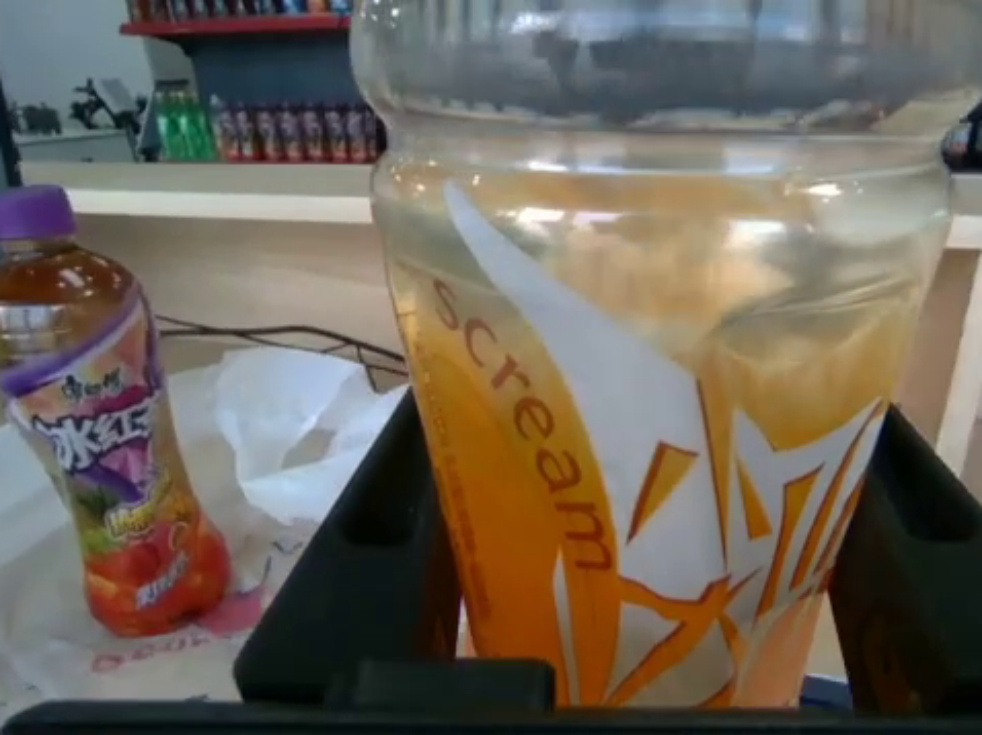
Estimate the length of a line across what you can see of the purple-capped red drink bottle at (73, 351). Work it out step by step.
True size ≈ 21.5 cm
Endpoints: (3, 193), (191, 619)
Apparent size = √((191 - 3)² + (619 - 193)²) = 466 px
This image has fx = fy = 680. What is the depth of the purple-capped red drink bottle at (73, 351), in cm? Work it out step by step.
Depth = focal length · true size / apparent size = 680 · 21.5 / 466 = 31.4 cm
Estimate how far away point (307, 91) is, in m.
2.06
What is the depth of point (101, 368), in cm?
28.2
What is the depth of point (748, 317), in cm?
6.3
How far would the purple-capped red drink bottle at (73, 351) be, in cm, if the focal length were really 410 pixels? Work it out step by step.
Depth = focal length · true size / apparent size = 410 · 21.5 / 466 = 18.9 cm
